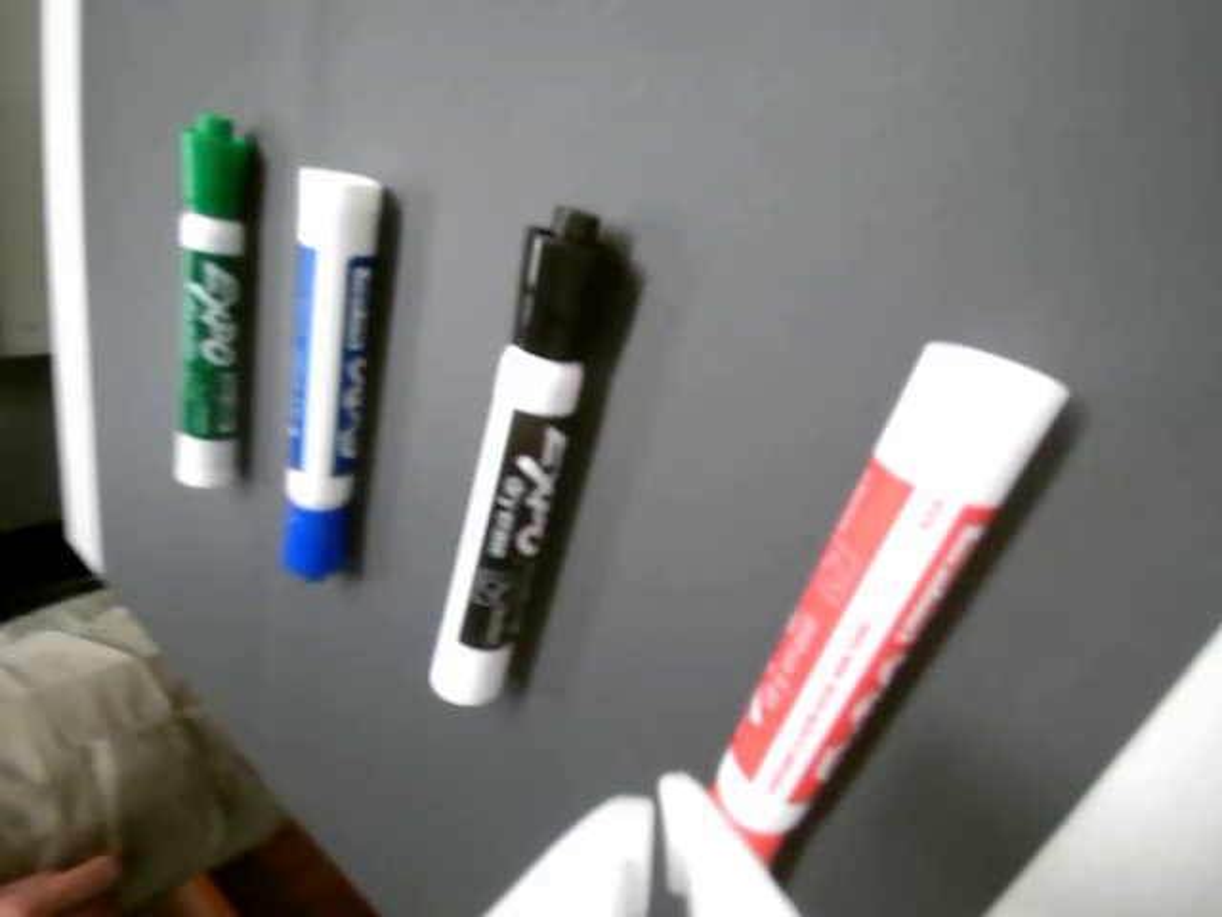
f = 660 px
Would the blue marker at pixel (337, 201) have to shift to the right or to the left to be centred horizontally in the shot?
Right

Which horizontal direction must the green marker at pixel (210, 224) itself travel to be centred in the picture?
Right

